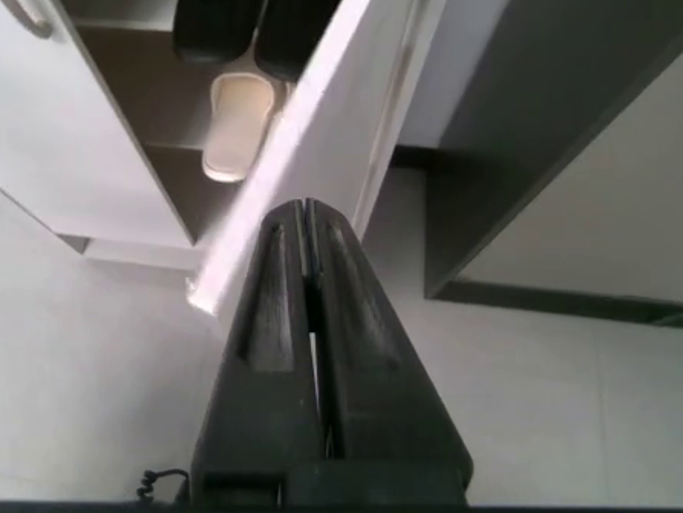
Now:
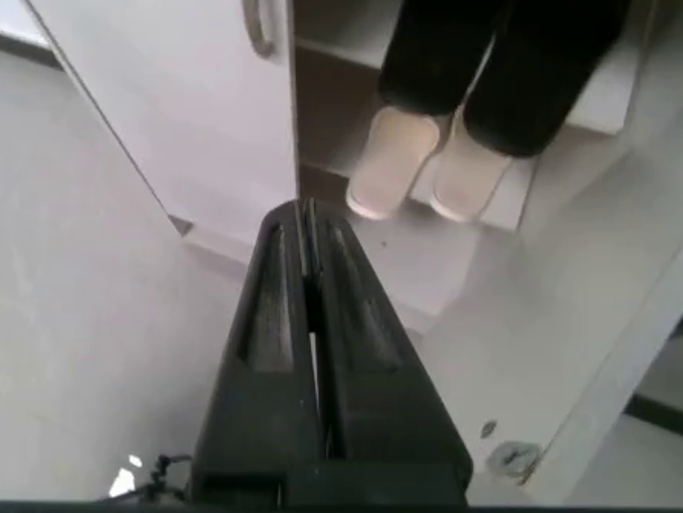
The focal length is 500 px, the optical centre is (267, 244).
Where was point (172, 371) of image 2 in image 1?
[100, 389]
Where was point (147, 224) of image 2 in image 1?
[44, 252]
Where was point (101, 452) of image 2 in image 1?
[46, 489]
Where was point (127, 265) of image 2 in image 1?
[32, 297]
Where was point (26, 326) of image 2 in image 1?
out of view
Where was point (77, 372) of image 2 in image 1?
[4, 417]
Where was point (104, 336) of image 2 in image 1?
[24, 373]
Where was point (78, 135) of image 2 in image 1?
out of view
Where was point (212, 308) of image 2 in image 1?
[126, 317]
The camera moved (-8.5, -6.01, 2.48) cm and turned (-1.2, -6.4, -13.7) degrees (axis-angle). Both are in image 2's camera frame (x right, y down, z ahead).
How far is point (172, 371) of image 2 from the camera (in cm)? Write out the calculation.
Same point in image 1: (100, 389)
Lens distortion: small
With the camera's turn undone = (100, 389) rotated by (1.2, 6.4, 13.7) degrees = (133, 338)
Parallax in x = 133 - 172 = -39 px
Pixels from centre = 133 - 267 = -134 px
Depth = (focal length * move right - pixels from centre * move ahead) / parallax = (500 * (-8.5) - (-134) * 2.48) / (-39) = (-4250 - (-332.32)) / (-39) = -3917.68 / (-39) = 100.5 cm
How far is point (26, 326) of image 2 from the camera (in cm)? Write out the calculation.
Same point in image 1: out of view, so can't triangulate
Depth by eye: about 105.7 cm
